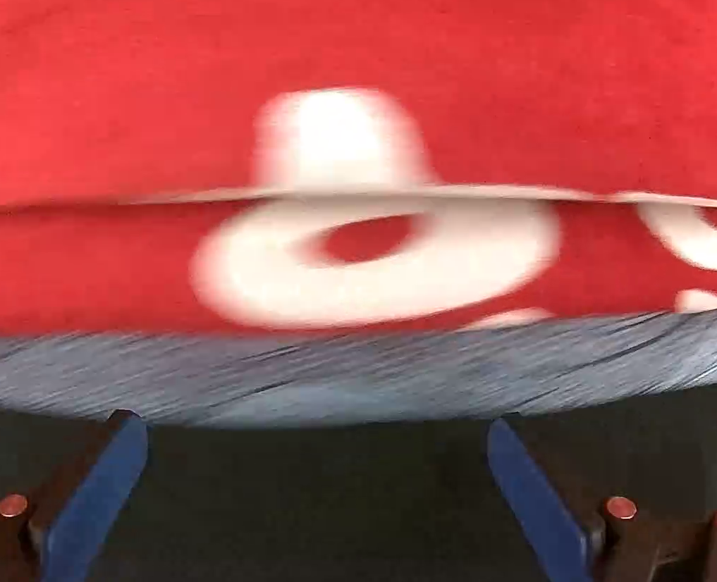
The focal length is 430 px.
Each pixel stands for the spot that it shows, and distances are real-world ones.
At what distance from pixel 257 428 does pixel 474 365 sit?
78 mm

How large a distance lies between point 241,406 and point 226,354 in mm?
19

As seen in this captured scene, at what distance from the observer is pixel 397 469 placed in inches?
5.40

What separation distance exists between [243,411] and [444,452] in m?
0.07

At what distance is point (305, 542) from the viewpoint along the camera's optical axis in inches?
4.96

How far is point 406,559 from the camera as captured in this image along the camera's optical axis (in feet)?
0.41

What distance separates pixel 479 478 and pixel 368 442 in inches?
1.61

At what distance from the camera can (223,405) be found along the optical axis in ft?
0.48

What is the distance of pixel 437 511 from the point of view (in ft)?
0.43

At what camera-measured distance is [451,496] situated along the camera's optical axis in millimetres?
133

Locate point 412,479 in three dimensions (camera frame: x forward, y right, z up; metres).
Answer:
(0.136, 0.019, -0.063)

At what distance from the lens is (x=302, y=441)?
142 mm

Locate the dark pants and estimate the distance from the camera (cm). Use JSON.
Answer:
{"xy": [311, 551], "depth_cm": 12.5}

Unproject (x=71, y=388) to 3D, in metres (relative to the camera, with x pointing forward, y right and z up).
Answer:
(0.146, -0.115, -0.040)

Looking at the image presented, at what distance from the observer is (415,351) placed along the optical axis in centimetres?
14.6
